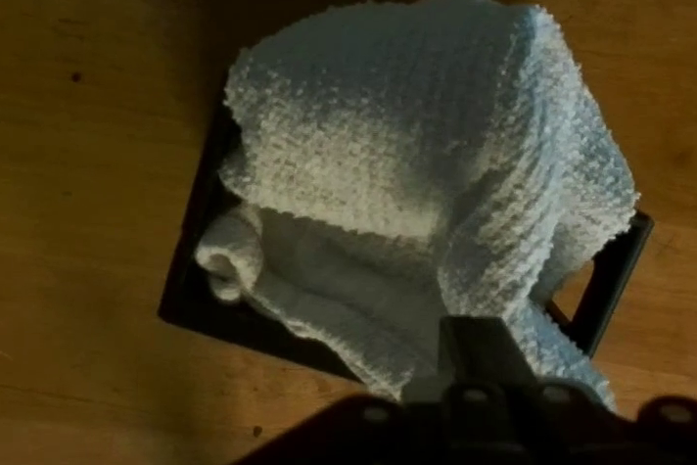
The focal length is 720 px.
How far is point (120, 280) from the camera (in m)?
0.361
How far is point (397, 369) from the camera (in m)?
0.206
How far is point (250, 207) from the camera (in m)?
0.220
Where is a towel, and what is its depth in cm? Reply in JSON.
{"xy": [390, 107], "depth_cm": 18.2}
